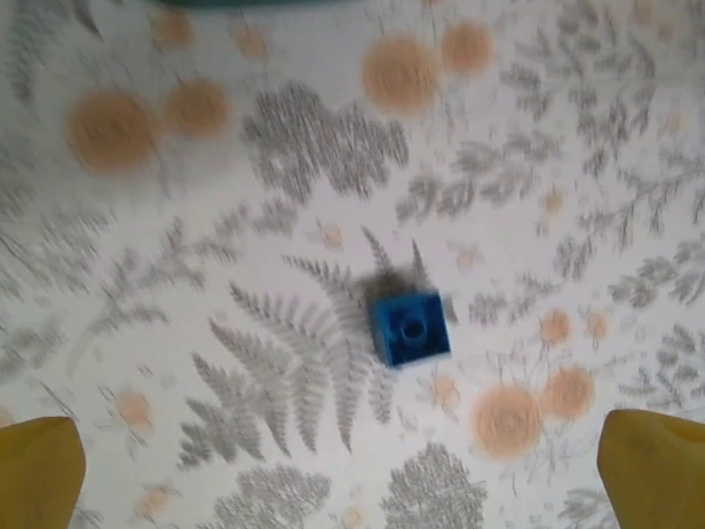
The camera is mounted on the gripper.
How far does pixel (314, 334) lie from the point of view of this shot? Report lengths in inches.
10.3
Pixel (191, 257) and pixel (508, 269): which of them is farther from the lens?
pixel (508, 269)
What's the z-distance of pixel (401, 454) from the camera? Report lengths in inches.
10.8
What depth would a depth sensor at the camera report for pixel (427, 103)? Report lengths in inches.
10.9
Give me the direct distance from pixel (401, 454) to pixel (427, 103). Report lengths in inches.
7.3
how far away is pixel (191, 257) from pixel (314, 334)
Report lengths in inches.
2.8
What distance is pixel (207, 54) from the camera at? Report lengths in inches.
9.7
